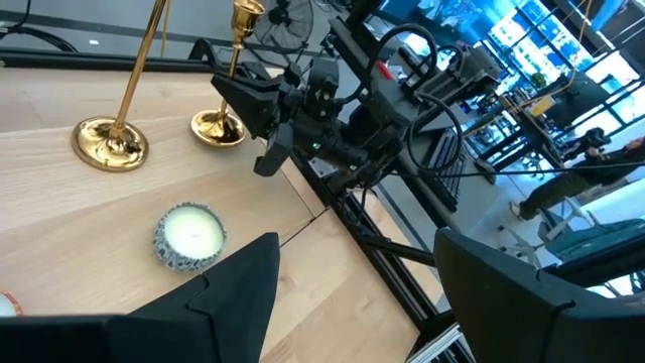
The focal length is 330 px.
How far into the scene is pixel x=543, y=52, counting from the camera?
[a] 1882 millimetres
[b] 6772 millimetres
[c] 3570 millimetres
[c] 3570 millimetres
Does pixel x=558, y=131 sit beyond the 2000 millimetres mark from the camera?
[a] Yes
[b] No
[a] Yes
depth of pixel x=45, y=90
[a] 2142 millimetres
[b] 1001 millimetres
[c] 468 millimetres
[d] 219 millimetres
[c] 468 millimetres
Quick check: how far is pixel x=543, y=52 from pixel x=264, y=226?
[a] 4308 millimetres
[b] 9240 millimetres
[a] 4308 millimetres
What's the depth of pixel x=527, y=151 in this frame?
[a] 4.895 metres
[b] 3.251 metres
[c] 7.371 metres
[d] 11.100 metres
[b] 3.251 metres
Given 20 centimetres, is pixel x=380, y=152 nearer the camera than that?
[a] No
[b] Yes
[a] No
